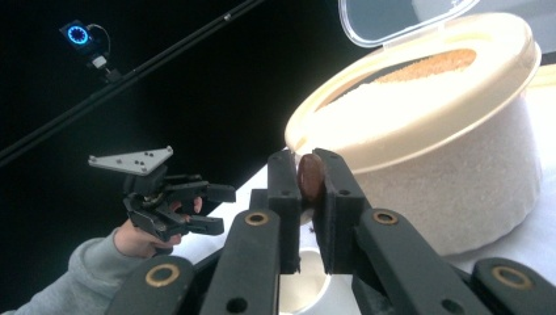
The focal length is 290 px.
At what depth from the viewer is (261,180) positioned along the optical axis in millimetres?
595

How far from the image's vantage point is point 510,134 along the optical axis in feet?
0.61

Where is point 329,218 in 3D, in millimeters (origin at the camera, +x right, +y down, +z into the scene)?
(14, 17, 78)

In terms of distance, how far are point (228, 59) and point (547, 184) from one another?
1.13 meters

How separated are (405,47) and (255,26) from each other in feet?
3.56

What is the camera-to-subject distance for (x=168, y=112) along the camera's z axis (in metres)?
1.11

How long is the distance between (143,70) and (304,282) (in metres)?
1.04

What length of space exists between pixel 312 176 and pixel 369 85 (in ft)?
0.78

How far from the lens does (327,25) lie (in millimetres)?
1406

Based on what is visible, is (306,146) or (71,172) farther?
(71,172)

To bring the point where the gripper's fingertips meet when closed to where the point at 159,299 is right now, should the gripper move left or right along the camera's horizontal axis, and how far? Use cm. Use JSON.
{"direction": "left", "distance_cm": 3.0}

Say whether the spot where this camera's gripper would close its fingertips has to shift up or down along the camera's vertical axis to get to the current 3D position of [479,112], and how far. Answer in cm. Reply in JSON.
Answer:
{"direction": "up", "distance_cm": 3.2}

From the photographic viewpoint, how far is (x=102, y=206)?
105.2 cm

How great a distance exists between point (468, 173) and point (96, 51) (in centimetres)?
115.1

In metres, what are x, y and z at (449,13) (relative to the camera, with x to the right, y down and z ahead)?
(0.145, -0.121, 0.238)

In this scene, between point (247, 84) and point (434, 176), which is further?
point (247, 84)

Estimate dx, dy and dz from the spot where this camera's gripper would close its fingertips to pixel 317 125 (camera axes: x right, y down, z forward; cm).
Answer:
(2.7, -3.4, 13.9)

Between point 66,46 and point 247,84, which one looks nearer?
point 66,46

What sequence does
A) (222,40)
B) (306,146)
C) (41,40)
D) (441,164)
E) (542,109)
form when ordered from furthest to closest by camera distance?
(222,40), (41,40), (542,109), (306,146), (441,164)

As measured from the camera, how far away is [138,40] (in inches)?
40.52

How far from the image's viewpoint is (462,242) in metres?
0.21

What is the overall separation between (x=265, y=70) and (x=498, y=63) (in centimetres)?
117.8

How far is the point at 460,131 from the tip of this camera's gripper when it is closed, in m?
0.11

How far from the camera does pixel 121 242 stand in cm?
37.7

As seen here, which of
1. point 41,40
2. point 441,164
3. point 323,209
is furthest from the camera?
point 41,40

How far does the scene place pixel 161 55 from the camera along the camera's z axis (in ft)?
3.51

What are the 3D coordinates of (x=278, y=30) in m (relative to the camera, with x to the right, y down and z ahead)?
(0.006, -0.570, 1.285)
